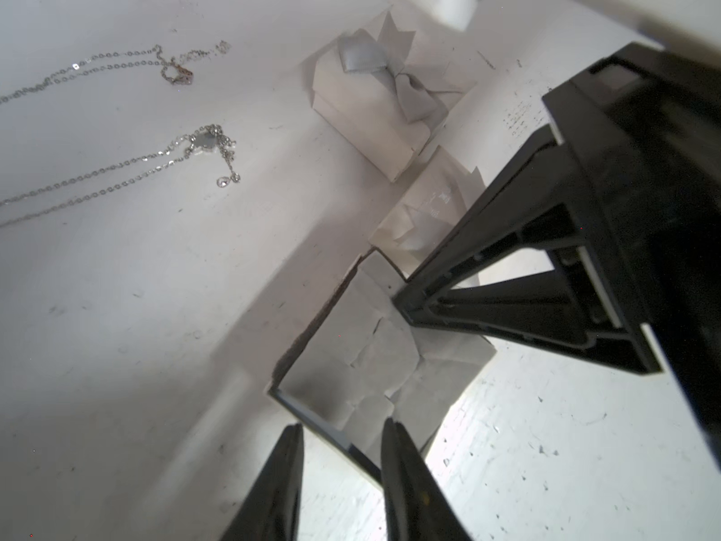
Which way is the grey bow at x=369, y=55 from the hand, and how far along each of the hand's axes? I need it in centimetres.
To touch the grey bow at x=369, y=55, the robot must shift its gripper 1.5cm right, 10.9cm up and 13.5cm forward.
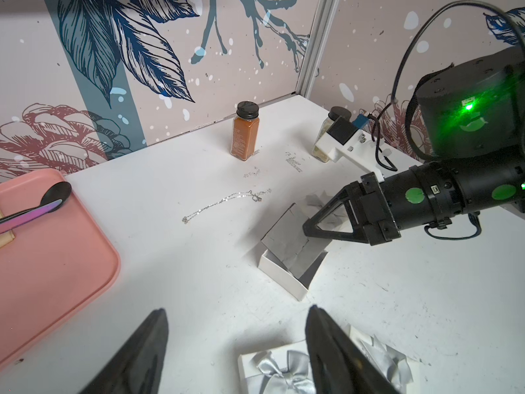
Which way is the bow-topped box at x=275, y=371 from the hand, and how far along each of the hand's axes? I need it in centimetres.
To touch the bow-topped box at x=275, y=371, the robot must shift its gripper 3.8cm right, 15.0cm down and 5.4cm forward.
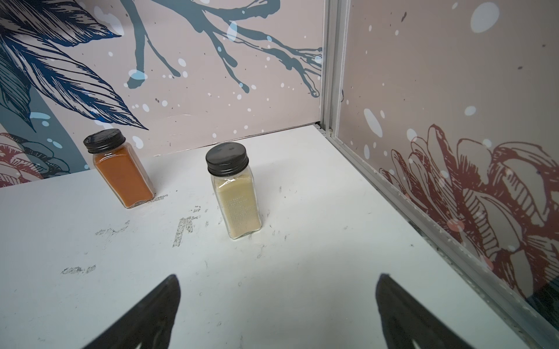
Which way is the pale spice jar at x=230, y=171 from the hand, and how far along each of the hand's axes? I need it in centimetres.
To touch the pale spice jar at x=230, y=171, the robot must shift its gripper 4.9cm left, 0.1cm up and 11.2cm forward.
